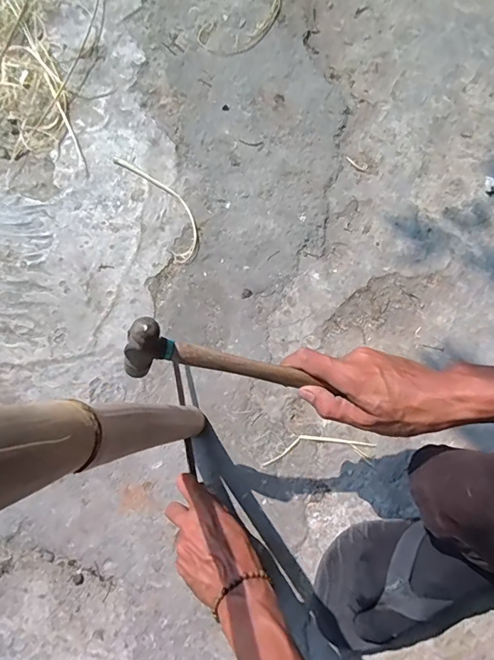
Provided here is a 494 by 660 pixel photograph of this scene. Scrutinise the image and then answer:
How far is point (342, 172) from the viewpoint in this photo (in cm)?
66.5

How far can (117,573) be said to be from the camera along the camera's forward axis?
1.800 ft

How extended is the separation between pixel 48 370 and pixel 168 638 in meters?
0.362

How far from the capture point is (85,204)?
0.652 m

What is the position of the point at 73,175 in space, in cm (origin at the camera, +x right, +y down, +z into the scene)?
(-25.3, -22.5, 66.1)

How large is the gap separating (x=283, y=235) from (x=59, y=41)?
18.59 inches

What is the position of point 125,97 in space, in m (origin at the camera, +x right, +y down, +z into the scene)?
(-0.186, -0.355, 0.690)

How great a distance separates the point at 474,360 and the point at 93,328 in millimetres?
517

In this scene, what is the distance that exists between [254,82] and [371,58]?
192 millimetres

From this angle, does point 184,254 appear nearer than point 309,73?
Yes

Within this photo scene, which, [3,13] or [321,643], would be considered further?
[3,13]

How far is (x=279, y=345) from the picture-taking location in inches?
24.19

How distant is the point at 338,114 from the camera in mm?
683

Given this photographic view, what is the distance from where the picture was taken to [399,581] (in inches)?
19.31

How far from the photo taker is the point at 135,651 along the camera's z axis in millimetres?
531

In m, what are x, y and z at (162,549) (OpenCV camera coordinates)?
(-0.104, 0.268, 0.554)

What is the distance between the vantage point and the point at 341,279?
0.631 m

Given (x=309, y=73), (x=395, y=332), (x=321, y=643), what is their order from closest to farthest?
(x=321, y=643) → (x=395, y=332) → (x=309, y=73)

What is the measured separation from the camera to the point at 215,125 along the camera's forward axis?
679 mm

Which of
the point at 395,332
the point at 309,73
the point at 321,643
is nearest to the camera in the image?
the point at 321,643

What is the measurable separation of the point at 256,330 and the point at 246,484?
201 millimetres

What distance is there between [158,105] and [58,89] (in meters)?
0.155

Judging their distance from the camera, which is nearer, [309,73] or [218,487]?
[218,487]
